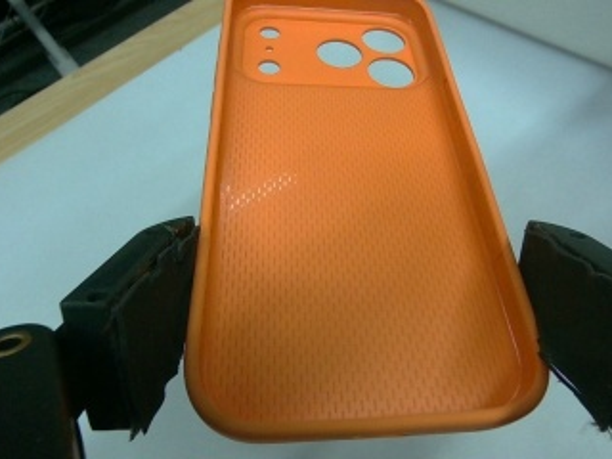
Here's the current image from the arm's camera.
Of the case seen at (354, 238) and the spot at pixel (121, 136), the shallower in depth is the case seen at (354, 238).
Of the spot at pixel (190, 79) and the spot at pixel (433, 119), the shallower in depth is the spot at pixel (433, 119).
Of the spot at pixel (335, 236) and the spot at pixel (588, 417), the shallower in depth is the spot at pixel (335, 236).
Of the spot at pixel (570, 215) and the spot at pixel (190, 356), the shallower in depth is the spot at pixel (190, 356).
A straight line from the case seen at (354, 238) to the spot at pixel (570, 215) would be 17.8 cm long.
